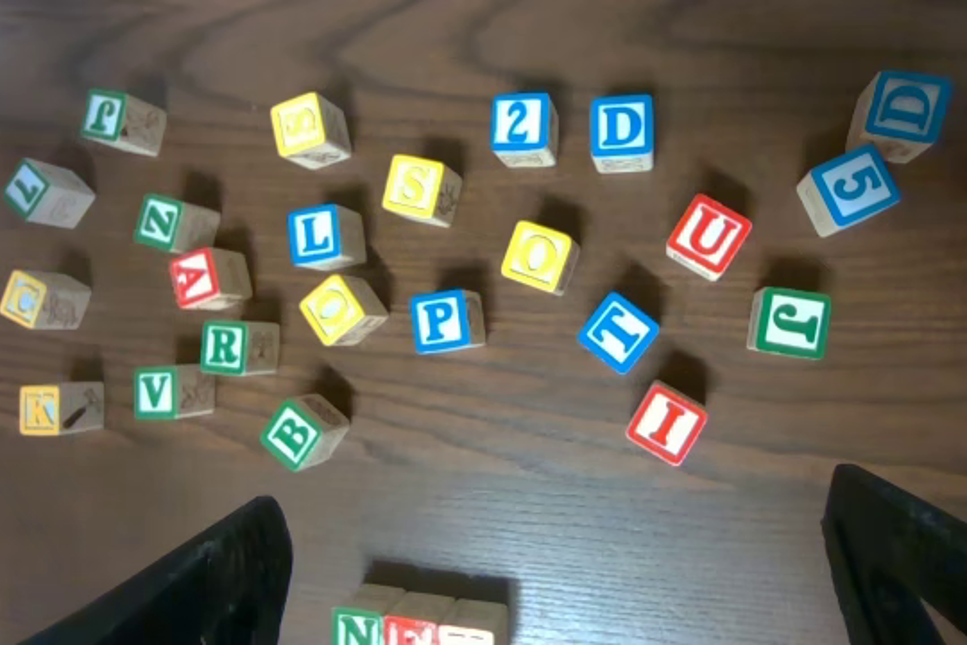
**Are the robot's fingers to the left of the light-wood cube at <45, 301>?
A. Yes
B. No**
B

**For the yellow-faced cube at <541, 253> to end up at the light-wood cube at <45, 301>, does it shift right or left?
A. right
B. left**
B

